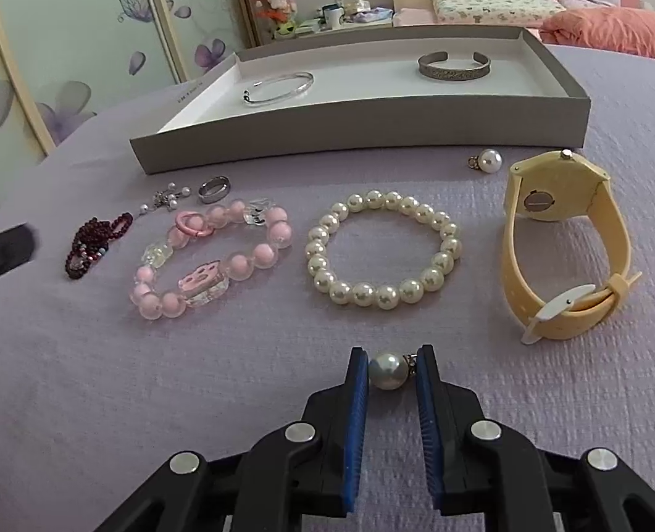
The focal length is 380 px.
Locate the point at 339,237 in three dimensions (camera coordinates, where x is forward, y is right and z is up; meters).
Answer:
(0.179, 0.006, 0.013)

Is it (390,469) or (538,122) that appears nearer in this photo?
(390,469)

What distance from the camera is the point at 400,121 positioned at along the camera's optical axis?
0.674ft

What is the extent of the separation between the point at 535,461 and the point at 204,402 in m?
0.12

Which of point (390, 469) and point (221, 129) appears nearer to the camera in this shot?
point (390, 469)

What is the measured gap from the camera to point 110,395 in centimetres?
14.8

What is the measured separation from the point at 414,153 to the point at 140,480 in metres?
0.22

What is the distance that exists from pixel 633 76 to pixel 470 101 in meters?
0.26

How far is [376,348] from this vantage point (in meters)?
0.14

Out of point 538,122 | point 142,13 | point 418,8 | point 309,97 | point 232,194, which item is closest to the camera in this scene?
point 538,122

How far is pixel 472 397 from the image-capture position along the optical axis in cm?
8.3

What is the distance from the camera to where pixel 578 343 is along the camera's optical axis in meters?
0.11

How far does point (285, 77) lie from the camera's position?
36.1 cm

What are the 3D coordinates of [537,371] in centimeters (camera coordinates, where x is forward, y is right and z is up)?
(11.2, 7.0, -3.7)

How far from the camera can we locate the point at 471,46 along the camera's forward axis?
318 mm

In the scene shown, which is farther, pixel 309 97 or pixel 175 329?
pixel 309 97

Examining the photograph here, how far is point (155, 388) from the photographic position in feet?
0.48

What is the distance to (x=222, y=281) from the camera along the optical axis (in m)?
0.17

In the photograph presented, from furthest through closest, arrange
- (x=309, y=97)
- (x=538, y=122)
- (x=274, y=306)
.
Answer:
(x=309, y=97) → (x=538, y=122) → (x=274, y=306)

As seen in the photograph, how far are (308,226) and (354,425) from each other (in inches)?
4.97

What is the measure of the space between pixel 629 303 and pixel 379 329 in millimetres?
103

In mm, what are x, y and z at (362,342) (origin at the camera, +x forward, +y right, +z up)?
(138, 13, -28)

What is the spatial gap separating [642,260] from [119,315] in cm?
25.9
